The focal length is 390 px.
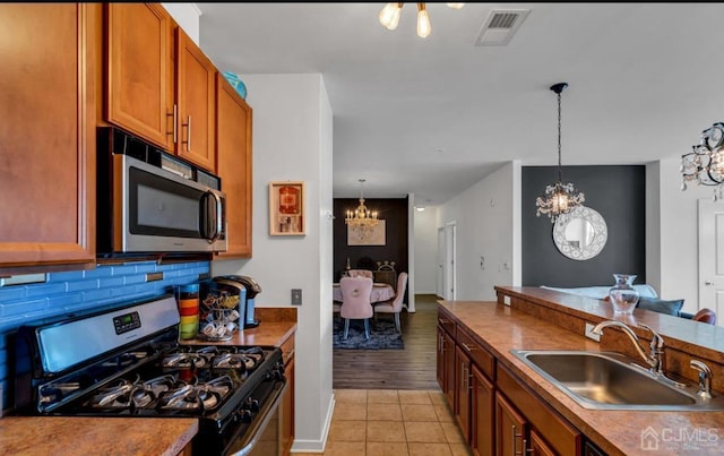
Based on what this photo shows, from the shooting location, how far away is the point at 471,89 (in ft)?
9.21

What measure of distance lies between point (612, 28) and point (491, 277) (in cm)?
420

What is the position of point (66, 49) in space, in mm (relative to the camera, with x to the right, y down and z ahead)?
(-792, -478, 1034)

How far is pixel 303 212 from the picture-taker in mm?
2549

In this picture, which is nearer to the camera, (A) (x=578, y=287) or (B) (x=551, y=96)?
(B) (x=551, y=96)

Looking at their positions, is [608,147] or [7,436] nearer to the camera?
[7,436]

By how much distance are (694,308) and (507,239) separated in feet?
8.15

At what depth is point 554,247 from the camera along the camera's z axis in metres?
5.36

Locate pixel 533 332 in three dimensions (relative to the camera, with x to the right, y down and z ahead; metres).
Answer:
(1.00, 0.61, 2.26)

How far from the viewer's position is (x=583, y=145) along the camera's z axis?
434 centimetres

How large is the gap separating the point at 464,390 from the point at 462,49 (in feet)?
6.90

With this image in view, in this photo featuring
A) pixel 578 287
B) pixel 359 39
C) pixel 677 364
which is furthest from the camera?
pixel 578 287

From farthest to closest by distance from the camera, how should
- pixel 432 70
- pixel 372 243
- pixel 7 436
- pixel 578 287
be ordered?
pixel 372 243 → pixel 578 287 → pixel 432 70 → pixel 7 436

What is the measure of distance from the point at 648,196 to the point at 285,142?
5214mm

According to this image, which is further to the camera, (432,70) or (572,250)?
(572,250)

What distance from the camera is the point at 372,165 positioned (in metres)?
5.32

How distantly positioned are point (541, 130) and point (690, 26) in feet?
5.78

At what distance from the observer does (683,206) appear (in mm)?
5020

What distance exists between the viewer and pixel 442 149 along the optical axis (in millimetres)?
4500

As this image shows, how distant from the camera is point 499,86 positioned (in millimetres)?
2756

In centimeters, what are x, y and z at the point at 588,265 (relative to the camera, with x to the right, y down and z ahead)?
(312, 51, 532)

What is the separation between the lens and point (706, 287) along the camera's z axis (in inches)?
195

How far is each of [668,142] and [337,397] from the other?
172 inches
